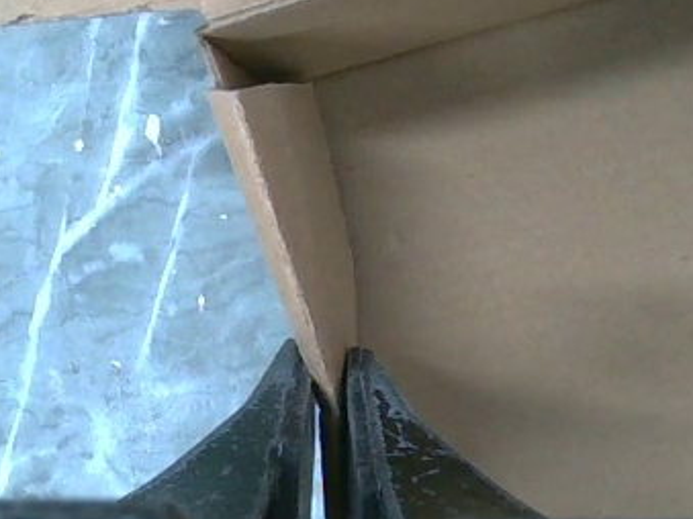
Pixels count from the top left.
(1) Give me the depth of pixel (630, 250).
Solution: approximately 18.2 cm
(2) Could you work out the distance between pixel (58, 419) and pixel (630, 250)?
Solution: approximately 15.4 cm
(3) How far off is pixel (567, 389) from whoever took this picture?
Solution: approximately 18.8 cm
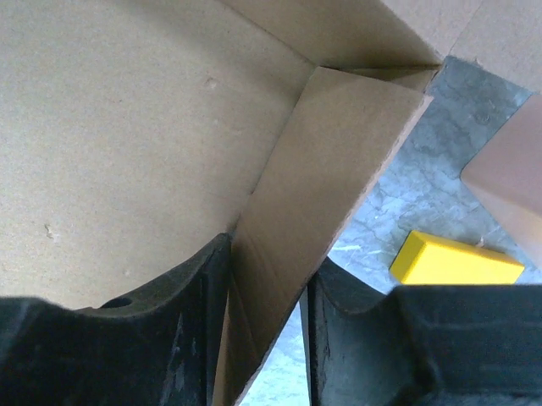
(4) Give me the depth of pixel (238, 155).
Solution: approximately 13.7 cm
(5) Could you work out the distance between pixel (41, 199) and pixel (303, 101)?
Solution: approximately 10.6 cm
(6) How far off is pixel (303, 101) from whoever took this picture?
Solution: approximately 12.7 cm
